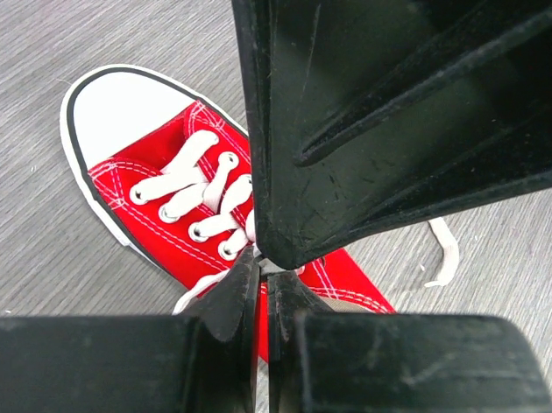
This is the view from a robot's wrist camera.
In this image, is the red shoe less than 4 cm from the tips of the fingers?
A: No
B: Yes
A

